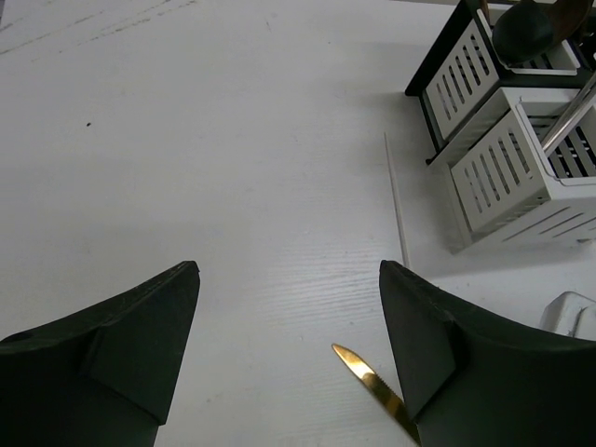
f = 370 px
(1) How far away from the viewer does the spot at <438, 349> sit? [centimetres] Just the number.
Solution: 8.5
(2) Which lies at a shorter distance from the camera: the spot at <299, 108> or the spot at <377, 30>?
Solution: spot at <299, 108>
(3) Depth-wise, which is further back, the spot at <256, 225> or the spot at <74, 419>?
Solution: spot at <256, 225>
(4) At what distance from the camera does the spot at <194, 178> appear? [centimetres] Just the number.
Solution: 36.3
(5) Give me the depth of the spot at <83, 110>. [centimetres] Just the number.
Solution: 36.9
